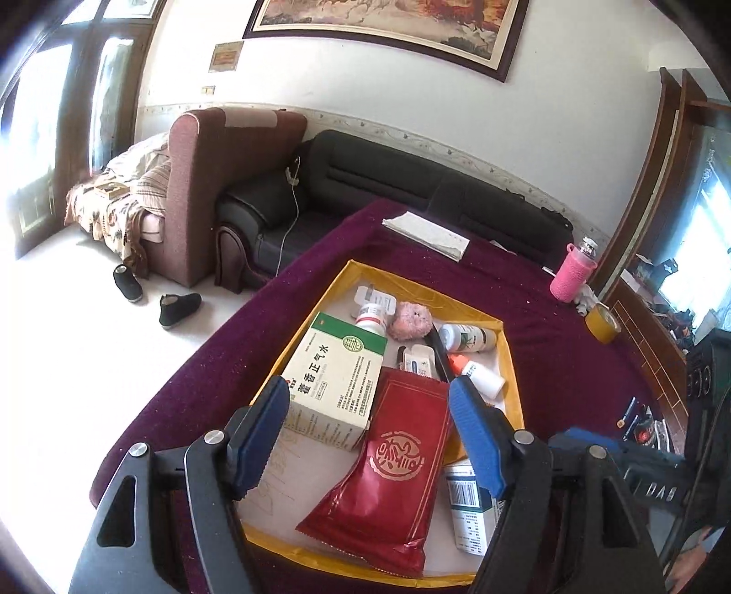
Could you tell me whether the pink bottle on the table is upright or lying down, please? Upright
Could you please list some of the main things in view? Tray, boxes, bottles, red pouch, table, sofa, shoes, pink bottle
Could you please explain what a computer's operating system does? It manages the computer's hardware and lets other programs run.
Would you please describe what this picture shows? A gripper is positioned over a tray of small boxes, bottles and a pouch on a cloth-covered table in a living room.
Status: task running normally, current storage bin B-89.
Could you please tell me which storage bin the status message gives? B-89
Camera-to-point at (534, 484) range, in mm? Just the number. 52
